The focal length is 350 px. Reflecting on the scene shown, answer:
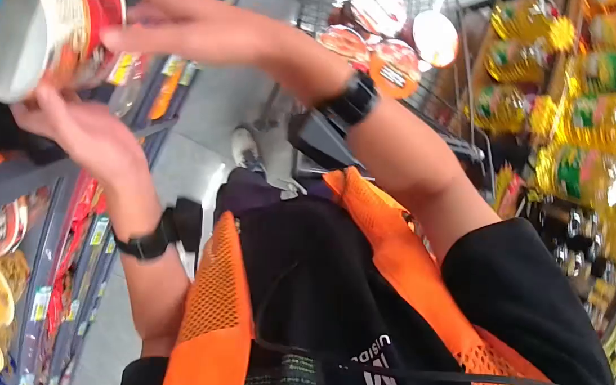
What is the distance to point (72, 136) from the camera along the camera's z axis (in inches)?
8.93

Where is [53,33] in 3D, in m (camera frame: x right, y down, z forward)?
(-0.186, -0.119, 0.186)

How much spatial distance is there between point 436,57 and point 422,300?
2.413 feet

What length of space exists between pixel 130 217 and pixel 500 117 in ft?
3.96

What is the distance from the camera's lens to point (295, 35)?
0.27 m

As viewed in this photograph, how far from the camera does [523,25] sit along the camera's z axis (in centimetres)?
97.3

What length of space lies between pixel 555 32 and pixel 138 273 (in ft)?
4.22

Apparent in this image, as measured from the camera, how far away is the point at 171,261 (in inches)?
14.56

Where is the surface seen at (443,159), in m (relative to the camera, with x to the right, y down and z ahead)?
(0.142, -0.032, 0.341)

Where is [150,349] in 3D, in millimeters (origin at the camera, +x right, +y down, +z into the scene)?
(-197, 210, 385)

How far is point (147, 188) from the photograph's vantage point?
0.32m

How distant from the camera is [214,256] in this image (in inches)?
17.96

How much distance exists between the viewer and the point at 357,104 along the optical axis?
0.30 m

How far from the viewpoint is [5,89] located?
20.8cm

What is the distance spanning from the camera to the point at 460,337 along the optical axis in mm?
215
